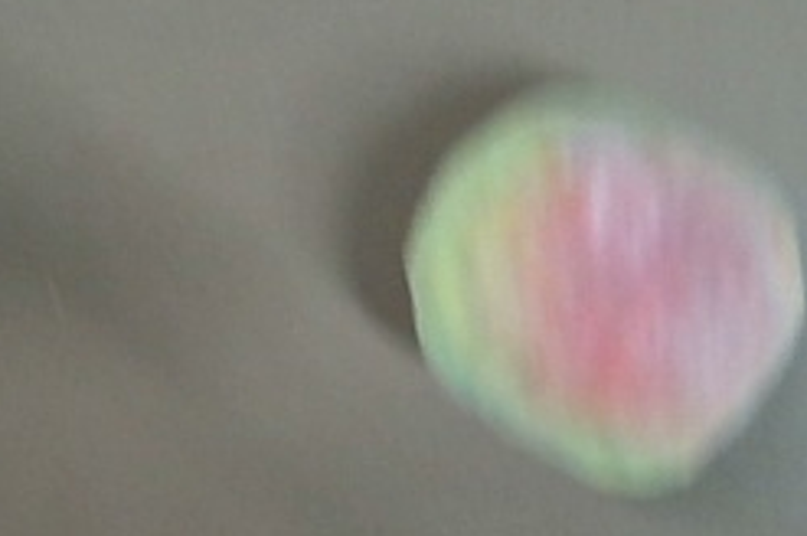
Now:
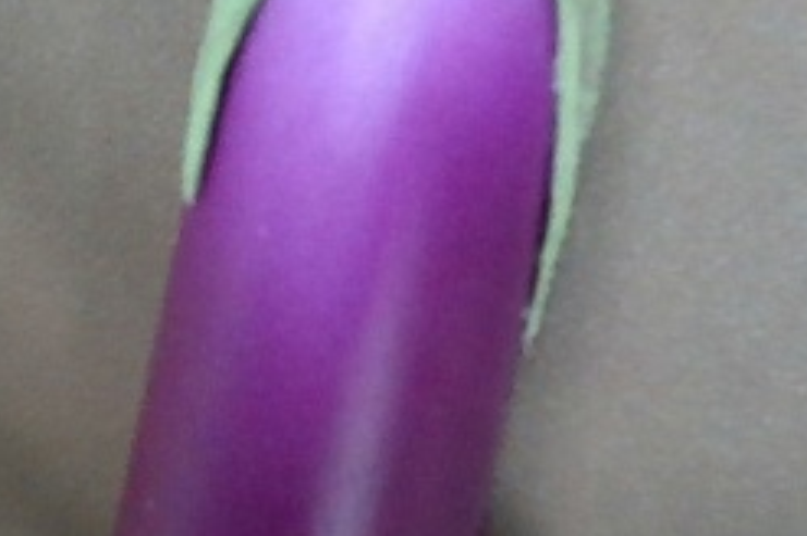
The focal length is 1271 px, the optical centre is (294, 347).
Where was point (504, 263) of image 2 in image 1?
out of view
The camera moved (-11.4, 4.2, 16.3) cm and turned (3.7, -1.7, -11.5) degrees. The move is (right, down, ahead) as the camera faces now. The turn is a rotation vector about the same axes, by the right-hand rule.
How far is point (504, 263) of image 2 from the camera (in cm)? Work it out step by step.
Match in image 1: out of view, so can't triangulate
Estimated depth ~ 10.9 cm
